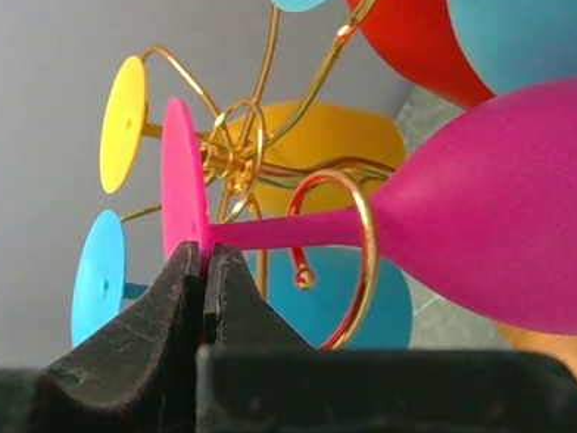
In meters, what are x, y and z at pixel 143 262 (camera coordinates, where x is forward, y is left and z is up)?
(0.716, 0.165, -0.052)

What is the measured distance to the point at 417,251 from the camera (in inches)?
7.00

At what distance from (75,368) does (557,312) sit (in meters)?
0.143

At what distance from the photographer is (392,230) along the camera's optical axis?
0.180m

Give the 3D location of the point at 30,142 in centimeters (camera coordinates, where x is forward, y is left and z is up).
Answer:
(58.9, 24.7, 7.1)

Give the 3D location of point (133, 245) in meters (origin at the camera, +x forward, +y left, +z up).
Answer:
(0.699, 0.173, -0.031)

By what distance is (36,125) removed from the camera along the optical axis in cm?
58.1

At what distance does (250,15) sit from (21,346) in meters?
0.466

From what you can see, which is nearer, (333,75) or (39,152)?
(39,152)

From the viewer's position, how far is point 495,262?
174 millimetres

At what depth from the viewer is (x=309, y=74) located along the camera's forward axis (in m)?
0.639

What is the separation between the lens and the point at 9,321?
71.0 cm

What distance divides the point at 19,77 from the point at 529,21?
1.481ft

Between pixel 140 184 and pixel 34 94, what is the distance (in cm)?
14.3

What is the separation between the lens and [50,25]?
0.531 m

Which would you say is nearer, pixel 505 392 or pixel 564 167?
pixel 505 392

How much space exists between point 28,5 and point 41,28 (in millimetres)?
23

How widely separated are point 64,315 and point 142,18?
365 millimetres

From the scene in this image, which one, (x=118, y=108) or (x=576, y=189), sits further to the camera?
(x=118, y=108)

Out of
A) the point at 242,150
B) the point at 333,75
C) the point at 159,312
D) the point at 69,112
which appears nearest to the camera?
the point at 159,312

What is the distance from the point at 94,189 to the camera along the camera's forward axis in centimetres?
64.1

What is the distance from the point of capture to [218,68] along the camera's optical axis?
1.985ft

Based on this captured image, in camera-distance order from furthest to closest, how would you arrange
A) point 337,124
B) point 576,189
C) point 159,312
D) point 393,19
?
point 337,124, point 393,19, point 576,189, point 159,312
